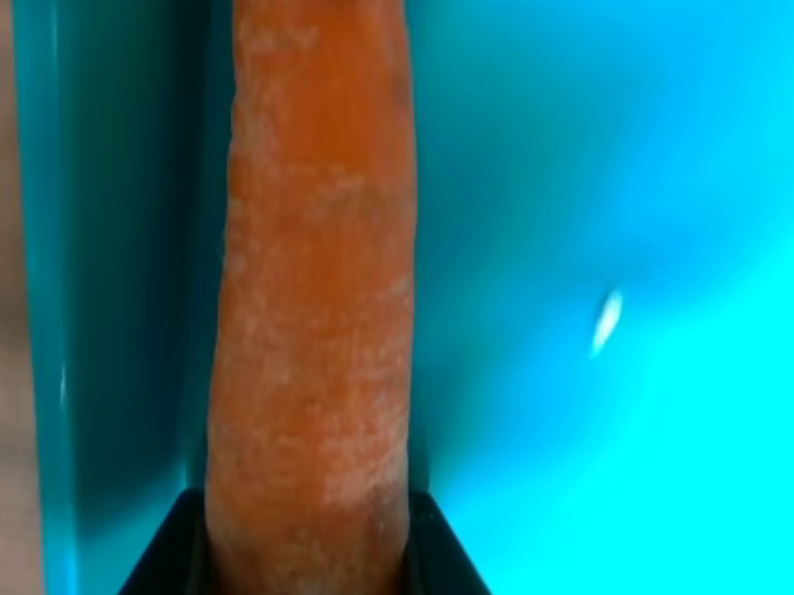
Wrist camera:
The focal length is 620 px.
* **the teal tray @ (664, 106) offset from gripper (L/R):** right by 4 centimeters
